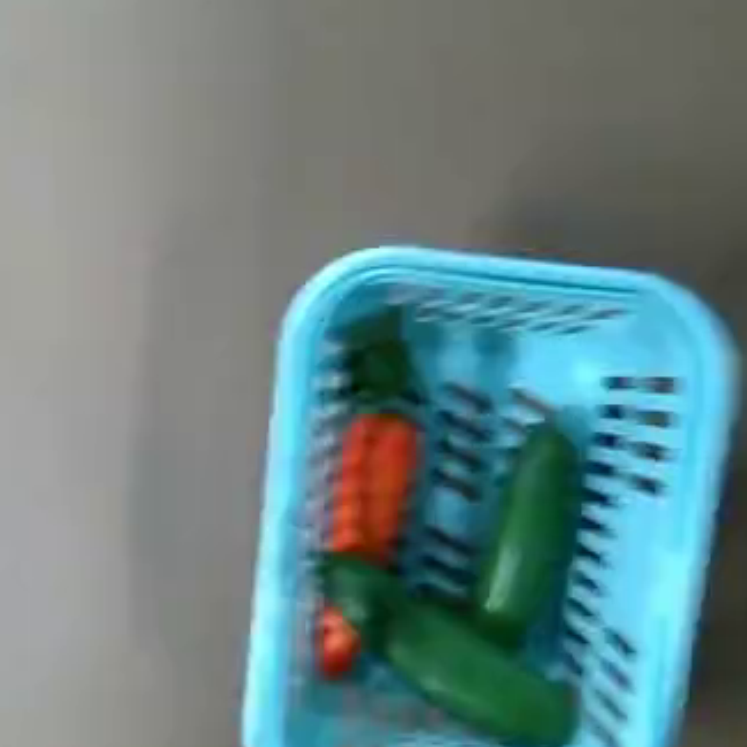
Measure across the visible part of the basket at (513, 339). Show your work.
Physical size ≈ 20.3 cm
Edges: (263, 527), (702, 576)
Size in pixels = √((702 − 263)² + (576 − 527)²) = 442 px
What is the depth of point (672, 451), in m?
0.42
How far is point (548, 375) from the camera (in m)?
0.55
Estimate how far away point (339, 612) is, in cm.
51.2
